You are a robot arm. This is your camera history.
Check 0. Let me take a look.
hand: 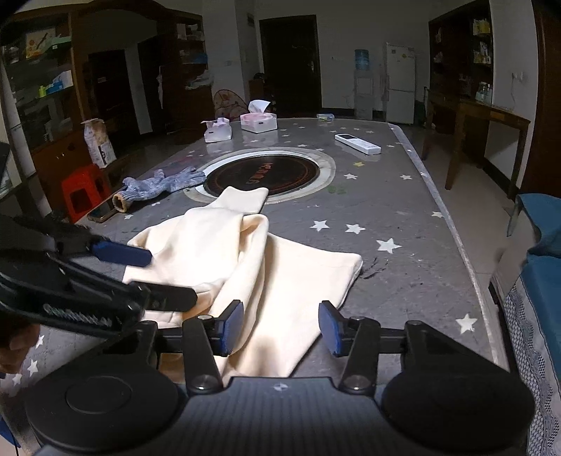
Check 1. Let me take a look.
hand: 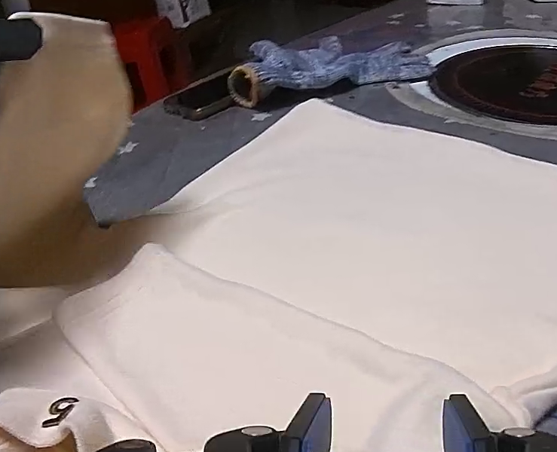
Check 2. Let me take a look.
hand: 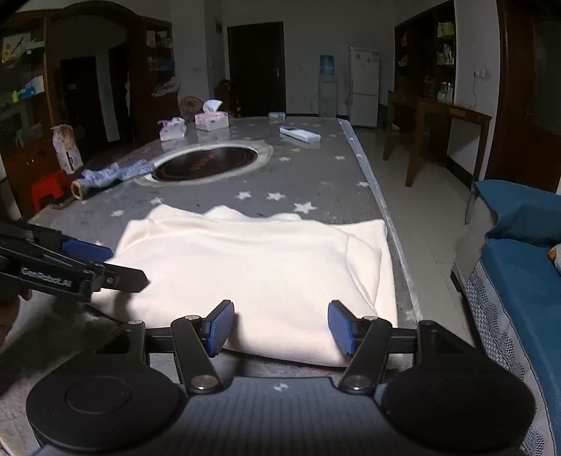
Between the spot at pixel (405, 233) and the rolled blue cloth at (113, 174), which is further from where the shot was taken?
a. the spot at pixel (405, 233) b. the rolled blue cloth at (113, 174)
a.

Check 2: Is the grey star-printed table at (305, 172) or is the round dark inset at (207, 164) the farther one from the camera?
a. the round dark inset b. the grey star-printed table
a.

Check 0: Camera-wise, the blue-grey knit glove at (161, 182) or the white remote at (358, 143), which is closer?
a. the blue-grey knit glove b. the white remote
a.

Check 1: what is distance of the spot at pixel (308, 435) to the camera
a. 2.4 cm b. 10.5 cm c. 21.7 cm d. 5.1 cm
b.

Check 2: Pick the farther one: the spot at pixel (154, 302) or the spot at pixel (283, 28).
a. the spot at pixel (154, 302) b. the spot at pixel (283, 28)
b.

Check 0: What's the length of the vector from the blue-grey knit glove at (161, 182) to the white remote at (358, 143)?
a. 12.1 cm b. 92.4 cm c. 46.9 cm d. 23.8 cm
c.

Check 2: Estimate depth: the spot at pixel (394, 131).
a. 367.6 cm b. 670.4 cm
a.

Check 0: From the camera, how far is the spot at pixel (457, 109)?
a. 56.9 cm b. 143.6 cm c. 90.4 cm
b.

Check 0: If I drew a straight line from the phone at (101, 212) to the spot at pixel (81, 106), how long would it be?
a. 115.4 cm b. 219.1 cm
b.

